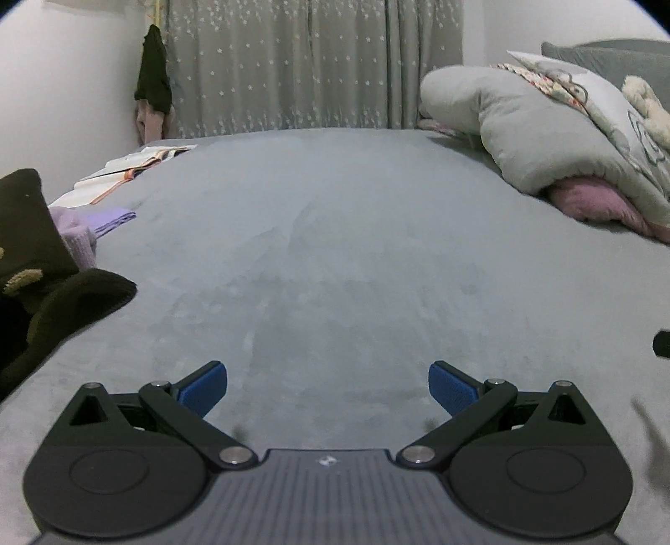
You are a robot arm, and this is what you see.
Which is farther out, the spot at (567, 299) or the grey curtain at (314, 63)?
It would be the grey curtain at (314, 63).
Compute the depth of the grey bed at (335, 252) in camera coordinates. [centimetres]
Looks like 33.4 cm.
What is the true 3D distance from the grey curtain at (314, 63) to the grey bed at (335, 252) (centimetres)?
roughly 215.8 cm
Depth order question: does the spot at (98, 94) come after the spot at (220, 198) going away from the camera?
Yes
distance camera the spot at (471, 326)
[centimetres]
The spot at (471, 326) sits about 23.5 cm away.
